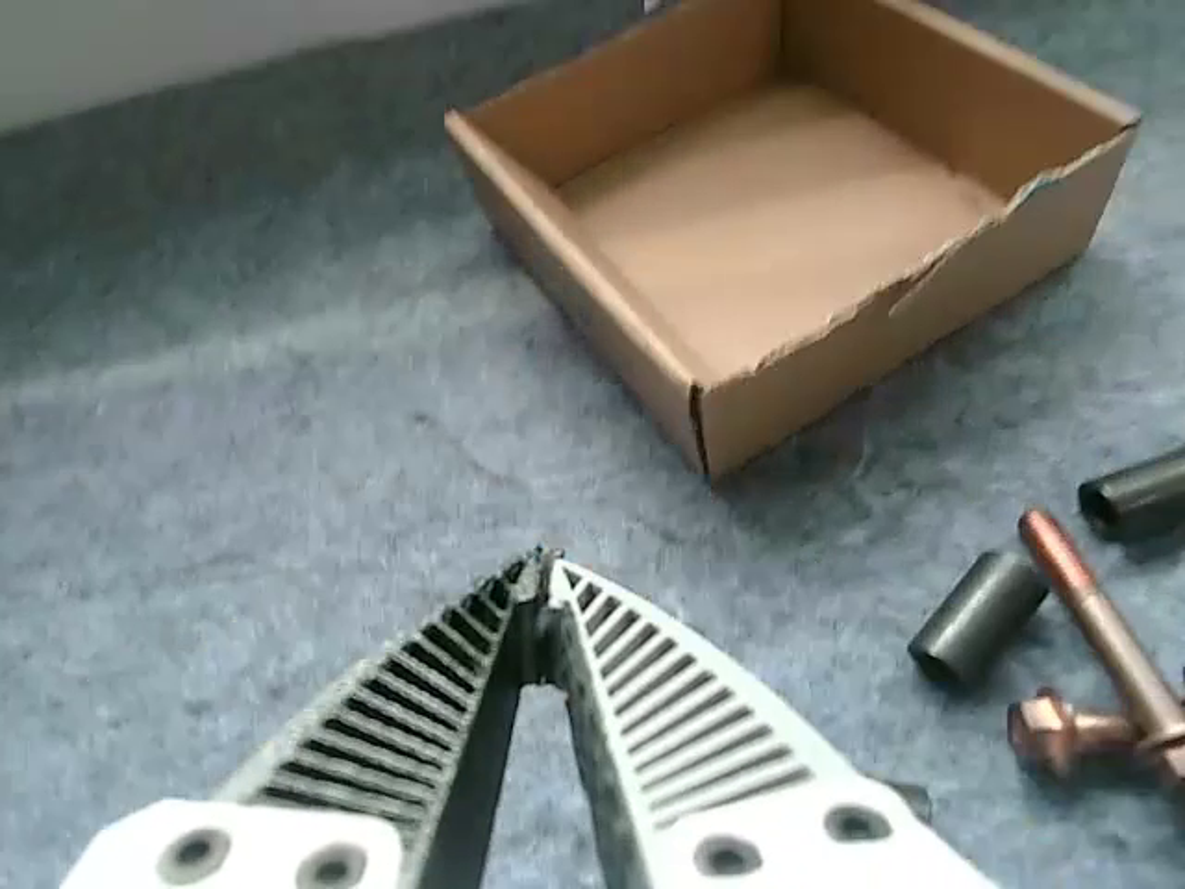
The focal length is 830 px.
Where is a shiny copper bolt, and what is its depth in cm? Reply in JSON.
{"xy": [1050, 732], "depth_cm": 18.8}
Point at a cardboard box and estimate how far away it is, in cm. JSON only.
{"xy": [767, 195], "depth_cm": 31.8}
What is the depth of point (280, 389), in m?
0.313
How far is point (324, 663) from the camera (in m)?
0.247
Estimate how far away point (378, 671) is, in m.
0.099
